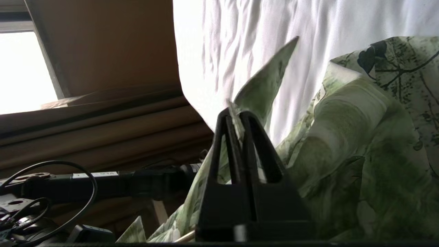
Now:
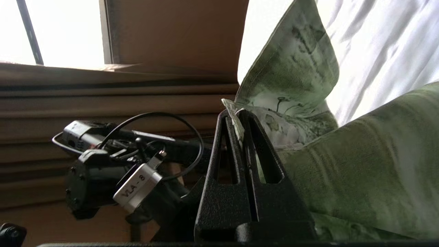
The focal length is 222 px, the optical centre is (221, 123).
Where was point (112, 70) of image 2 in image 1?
[64, 105]
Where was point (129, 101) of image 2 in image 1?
[88, 133]
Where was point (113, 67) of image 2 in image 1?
[64, 101]
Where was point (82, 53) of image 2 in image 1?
[29, 93]
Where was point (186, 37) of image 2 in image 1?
[134, 56]
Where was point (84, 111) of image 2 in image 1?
[41, 154]
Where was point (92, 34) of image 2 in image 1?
[34, 72]
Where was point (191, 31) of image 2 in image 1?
[138, 50]
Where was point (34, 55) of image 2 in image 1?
out of view
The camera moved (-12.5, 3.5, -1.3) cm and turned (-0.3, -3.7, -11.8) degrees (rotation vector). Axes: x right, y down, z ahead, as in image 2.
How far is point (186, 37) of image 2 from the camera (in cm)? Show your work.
Match in image 1: (134, 56)
Lens distortion: small
Corrected for the turn = (134, 56) rotated by (0.3, 3.7, 11.8) degrees = (165, 42)
Shift in x = 165 - 186 = -21 px
Pixels from centre = 165 - 221 = -56 px
Depth = (focal length * move right - pixels from centre * move ahead) / shift = (222 * (-12.5) - (-56) * (-1.3)) / (-21) = (-2775 - 72.8) / (-21) = -2847.8 / (-21) = 135.6 cm
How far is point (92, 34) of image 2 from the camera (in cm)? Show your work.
Match in image 1: (34, 72)
Lens distortion: small
Corrected for the turn = (34, 72) rotated by (0.3, 3.7, 11.8) degrees = (70, 39)
Shift in x = 70 - 92 = -22 px
Pixels from centre = 70 - 221 = -151 px
Depth = (focal length * move right - pixels from centre * move ahead) / shift = (222 * (-12.5) - (-151) * (-1.3)) / (-22) = (-2775 - 196.3) / (-22) = -2971.3 / (-22) = 135.1 cm
